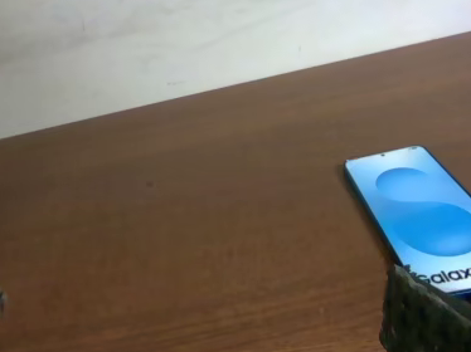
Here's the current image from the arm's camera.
1. What direction, left or right, puts the gripper in line with the phone?
right
2. Does the TCP fall short of the phone after 7 centimeters along its heading? Reply YES or NO.
YES
